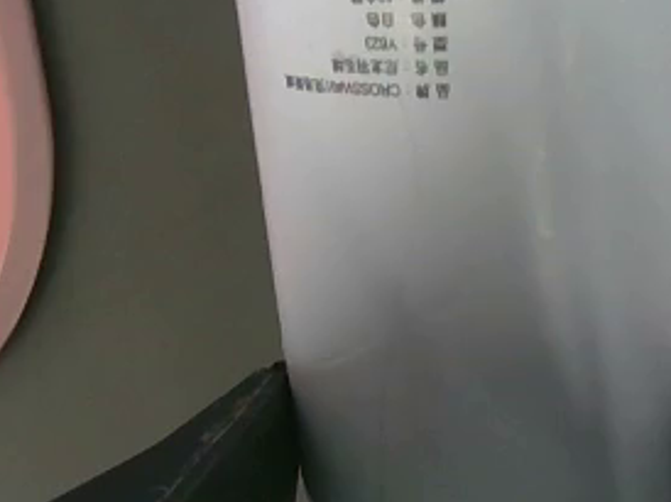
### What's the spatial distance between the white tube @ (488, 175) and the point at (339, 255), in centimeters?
2.2 cm

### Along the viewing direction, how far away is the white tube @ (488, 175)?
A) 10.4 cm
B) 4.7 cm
A

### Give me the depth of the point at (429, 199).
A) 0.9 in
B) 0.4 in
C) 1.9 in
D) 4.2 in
D

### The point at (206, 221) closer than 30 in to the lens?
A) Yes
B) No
A

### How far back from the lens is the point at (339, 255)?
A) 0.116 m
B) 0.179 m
A

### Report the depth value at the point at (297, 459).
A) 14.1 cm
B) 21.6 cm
A

